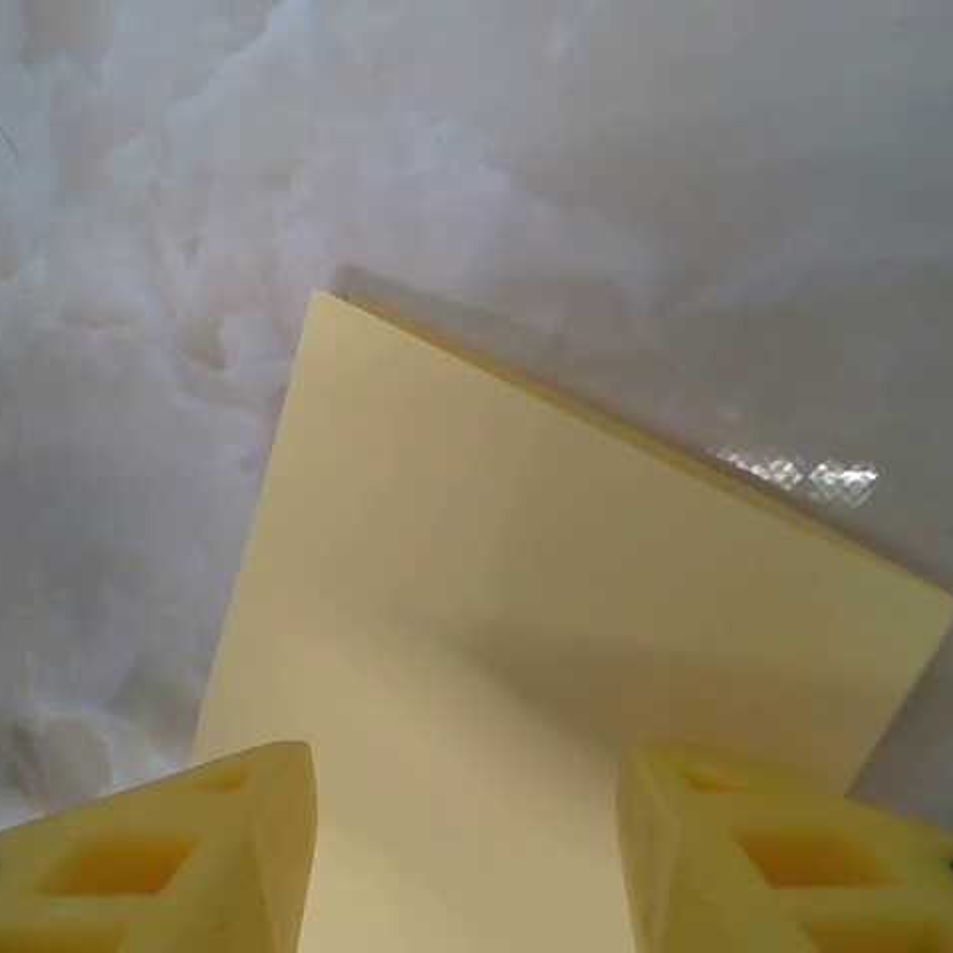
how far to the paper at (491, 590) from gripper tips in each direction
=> Right 0.4 cm, up 0.8 cm and forward 2.9 cm.
